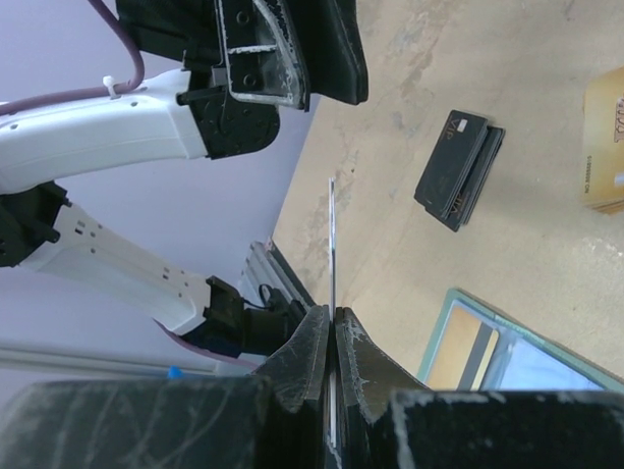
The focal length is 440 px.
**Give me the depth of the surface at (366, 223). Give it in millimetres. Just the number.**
526

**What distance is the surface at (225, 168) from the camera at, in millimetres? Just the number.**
831

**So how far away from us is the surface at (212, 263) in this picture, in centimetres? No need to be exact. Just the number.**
89

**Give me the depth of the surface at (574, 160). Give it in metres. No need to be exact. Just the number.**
0.29

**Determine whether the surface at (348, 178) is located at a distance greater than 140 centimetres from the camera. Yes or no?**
No

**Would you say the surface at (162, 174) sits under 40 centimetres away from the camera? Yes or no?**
No

